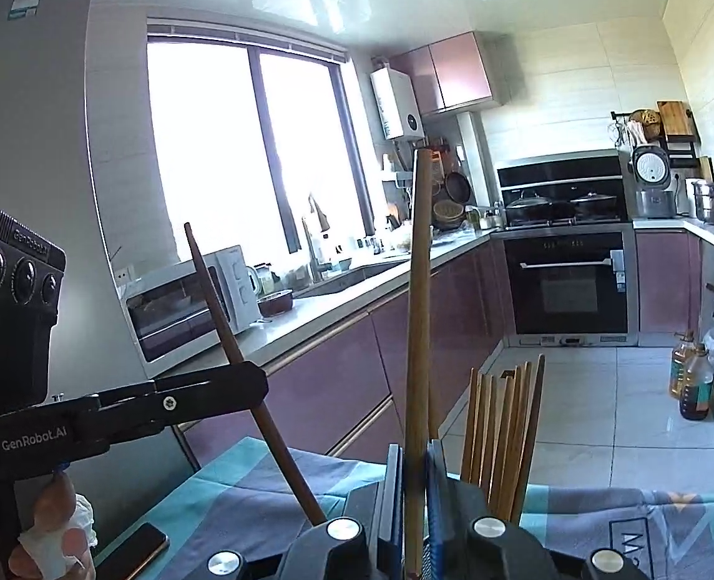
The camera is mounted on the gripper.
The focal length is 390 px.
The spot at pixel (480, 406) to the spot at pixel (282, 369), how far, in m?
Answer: Somewhere around 0.749 metres.
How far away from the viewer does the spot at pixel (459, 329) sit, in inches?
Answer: It's about 72.3 inches away.
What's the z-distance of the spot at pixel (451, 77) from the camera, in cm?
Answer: Around 237.9 centimetres.
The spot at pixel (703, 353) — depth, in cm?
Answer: Roughly 110.3 centimetres from the viewpoint.
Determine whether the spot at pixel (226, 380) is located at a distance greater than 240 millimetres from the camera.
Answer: no
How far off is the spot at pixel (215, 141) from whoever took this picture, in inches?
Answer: 62.7 inches from the camera.
